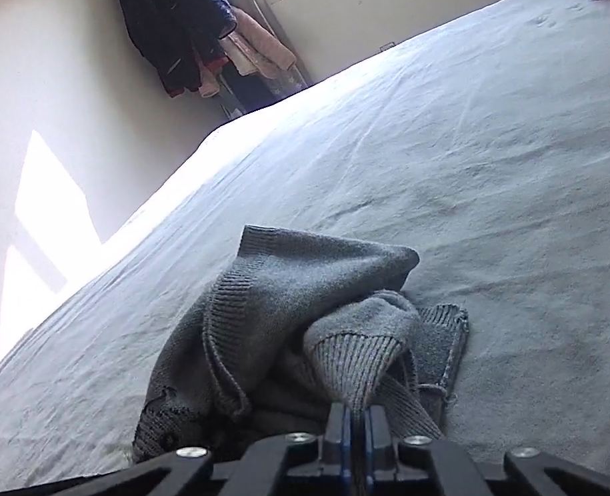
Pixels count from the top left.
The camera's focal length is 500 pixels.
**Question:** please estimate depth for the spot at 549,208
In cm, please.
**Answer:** It's about 30.4 centimetres away.

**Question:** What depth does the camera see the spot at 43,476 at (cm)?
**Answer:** 43.0 centimetres or so.

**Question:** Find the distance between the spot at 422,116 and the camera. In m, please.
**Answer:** Looks like 0.639 metres.

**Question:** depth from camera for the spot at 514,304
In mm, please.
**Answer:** About 249 millimetres.

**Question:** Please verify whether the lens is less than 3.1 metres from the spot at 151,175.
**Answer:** yes

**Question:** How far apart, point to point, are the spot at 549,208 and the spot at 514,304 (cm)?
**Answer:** 9.4 centimetres

